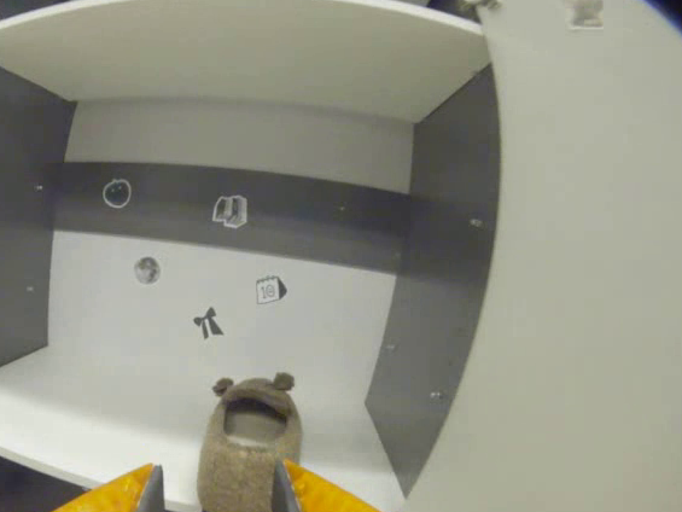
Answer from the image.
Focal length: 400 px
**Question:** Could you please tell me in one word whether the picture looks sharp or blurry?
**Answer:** Blurry

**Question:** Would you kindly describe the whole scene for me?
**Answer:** The view looks into an open compartment with a white shelf, dark grey sides and a pale back crossed by a dark band, decorated with small black-and-white stickers. A fuzzy brown item with two little round ears sits at the front, between two gripper fingers with orange parts. A large plain pale surface fills the right side.

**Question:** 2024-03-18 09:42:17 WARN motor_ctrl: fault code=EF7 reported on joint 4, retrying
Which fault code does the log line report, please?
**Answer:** The log line reports fault code EF7.

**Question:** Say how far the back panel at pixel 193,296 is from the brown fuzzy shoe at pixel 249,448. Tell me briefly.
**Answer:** Approximately 32.8 centimeters.

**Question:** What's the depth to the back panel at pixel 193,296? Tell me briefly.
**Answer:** About 48.7 centimeters from the camera.

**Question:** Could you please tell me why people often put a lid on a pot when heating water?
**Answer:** A lid keeps heat and steam in, so the water boils sooner and less energy is used.

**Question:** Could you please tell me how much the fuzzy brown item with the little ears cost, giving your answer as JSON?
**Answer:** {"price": null, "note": "The price can't be told from the photo."}

